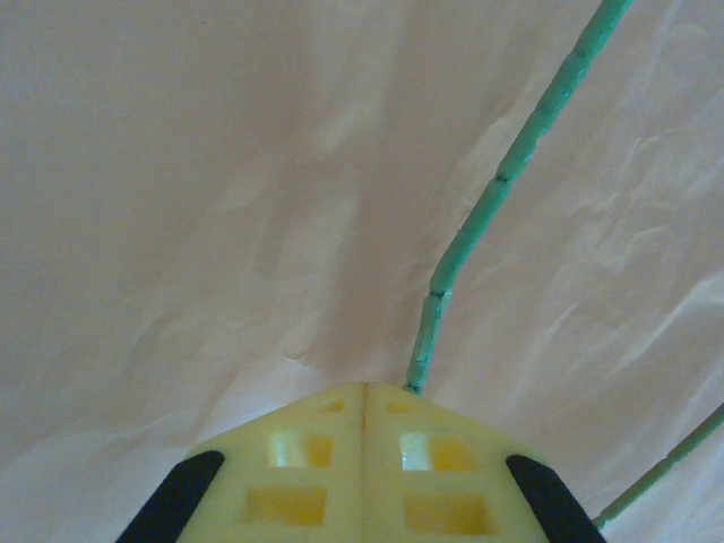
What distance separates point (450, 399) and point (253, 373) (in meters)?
0.052

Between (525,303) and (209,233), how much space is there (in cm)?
7.9

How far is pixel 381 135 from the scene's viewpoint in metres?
0.089

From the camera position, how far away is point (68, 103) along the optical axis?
71mm

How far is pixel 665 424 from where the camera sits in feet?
0.489

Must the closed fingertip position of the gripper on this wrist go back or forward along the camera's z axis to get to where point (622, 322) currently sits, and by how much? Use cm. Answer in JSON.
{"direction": "forward", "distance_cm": 3.3}

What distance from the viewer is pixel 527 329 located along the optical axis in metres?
0.116

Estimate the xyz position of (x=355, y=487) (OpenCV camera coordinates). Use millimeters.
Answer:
(-1, 29, 58)

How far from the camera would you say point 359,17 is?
8.1 cm

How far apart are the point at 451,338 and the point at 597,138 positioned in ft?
0.197

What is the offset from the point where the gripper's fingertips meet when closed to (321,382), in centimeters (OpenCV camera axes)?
(-1.0, -0.4, 0.5)

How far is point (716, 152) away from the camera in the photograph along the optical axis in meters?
0.121

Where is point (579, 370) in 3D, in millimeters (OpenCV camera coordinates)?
(64, 29, 127)

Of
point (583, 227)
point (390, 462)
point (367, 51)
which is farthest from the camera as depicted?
point (583, 227)

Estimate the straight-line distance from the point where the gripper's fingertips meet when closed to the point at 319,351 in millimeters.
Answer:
16

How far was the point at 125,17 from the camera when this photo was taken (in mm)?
70

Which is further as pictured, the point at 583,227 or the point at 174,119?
the point at 583,227

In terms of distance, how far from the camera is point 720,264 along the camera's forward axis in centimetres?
13.5

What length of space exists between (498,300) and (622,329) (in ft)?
0.155

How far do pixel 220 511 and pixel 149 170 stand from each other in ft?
0.185

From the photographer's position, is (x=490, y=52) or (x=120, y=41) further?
(x=490, y=52)

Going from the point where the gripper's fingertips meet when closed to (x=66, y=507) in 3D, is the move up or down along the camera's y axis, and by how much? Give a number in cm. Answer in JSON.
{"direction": "down", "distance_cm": 1.9}

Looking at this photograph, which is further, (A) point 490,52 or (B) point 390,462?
(A) point 490,52

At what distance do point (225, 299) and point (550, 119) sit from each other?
0.082m

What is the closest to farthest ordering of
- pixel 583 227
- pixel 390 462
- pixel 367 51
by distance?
pixel 390 462 → pixel 367 51 → pixel 583 227

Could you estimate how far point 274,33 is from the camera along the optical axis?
0.078 m

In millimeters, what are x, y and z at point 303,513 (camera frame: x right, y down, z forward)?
(-8, 34, 61)
